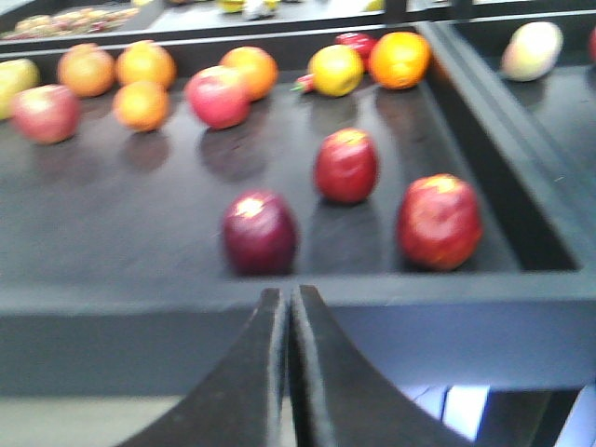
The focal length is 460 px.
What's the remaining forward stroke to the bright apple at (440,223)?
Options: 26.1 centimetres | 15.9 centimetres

26.1 centimetres

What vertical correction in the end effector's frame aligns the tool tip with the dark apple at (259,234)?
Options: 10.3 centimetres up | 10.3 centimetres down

10.3 centimetres down

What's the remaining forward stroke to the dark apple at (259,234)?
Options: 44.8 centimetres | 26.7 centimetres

26.7 centimetres

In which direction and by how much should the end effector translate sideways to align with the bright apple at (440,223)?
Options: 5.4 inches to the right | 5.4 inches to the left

5.4 inches to the right

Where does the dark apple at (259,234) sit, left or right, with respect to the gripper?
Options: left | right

left

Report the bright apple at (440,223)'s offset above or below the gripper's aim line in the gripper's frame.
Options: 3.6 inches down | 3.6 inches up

3.6 inches down

